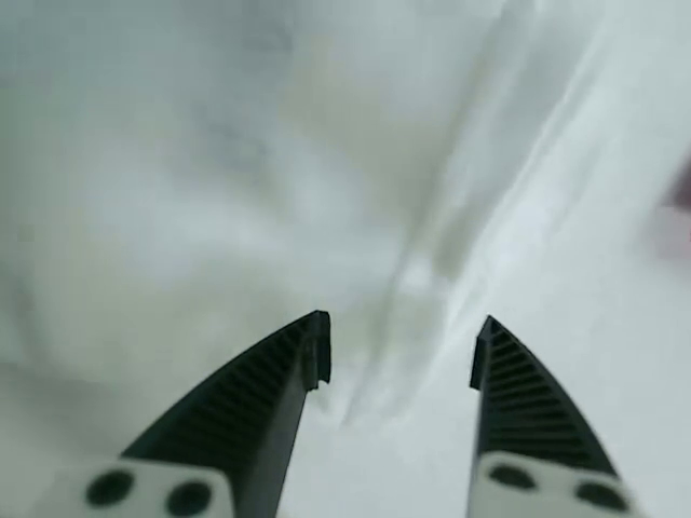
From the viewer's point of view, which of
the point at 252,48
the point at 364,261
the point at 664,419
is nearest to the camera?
the point at 252,48

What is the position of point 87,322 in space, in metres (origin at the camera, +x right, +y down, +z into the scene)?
(-0.101, 0.024, 0.184)

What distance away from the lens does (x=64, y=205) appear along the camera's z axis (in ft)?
0.519

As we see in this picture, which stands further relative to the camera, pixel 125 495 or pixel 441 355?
pixel 441 355

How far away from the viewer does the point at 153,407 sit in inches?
8.13

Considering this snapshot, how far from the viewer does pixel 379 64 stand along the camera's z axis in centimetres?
13.0

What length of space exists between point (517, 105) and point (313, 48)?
5.7 centimetres

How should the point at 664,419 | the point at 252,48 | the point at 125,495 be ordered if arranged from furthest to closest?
the point at 664,419 → the point at 252,48 → the point at 125,495

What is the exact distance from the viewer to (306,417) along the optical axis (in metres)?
0.204

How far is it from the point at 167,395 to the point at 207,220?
0.087 meters

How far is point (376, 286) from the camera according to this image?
0.551 ft

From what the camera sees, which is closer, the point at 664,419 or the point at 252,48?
the point at 252,48

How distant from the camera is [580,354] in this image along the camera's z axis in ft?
0.583

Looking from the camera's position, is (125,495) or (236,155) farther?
(236,155)

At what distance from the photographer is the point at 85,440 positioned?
0.721 ft

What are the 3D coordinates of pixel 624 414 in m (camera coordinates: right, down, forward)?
(0.105, 0.061, 0.192)

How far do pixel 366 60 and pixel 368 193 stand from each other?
0.125ft

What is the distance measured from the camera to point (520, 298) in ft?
0.546

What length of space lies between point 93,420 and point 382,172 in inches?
6.66

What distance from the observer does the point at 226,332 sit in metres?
0.182

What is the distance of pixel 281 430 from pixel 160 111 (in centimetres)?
9.7

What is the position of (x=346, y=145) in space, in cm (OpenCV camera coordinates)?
(-0.3, -3.4, 14.3)

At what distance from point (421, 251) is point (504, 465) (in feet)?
0.293
